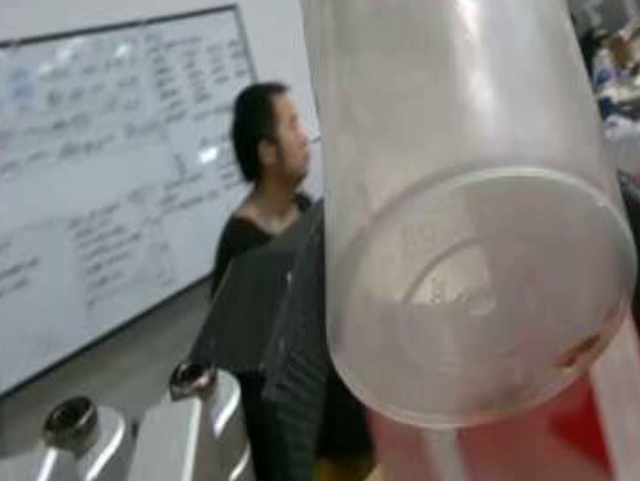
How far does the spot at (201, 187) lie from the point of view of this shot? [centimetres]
285.1
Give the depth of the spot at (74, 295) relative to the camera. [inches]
96.1
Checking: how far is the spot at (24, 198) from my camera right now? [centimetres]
235.8
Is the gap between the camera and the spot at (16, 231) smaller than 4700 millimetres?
Yes
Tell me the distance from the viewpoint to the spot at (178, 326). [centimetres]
291.1
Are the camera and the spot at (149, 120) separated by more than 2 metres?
Yes
